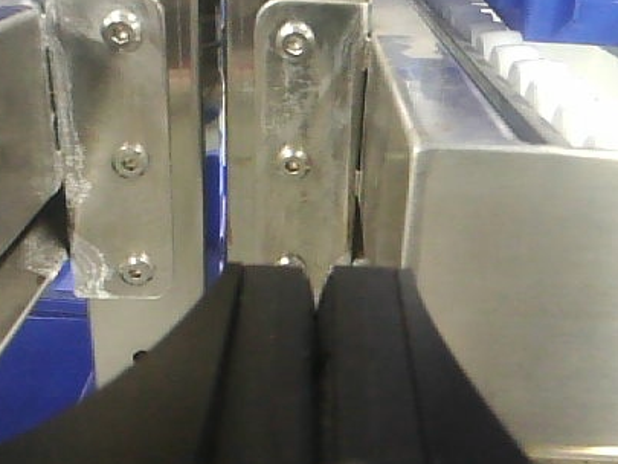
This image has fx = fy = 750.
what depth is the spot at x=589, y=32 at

410 millimetres

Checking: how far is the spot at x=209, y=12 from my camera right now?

262 millimetres

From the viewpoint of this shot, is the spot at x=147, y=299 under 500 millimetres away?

yes

